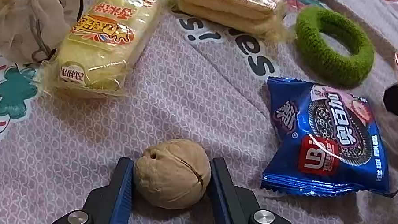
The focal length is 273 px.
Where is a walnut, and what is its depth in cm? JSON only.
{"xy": [172, 174], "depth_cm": 10.1}
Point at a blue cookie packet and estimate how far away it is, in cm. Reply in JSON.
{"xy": [328, 142], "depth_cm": 11.0}
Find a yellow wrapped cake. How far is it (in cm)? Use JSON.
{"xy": [107, 40], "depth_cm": 13.3}
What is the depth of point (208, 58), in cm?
16.9
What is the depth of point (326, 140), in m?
0.111
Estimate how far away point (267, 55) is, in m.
0.176
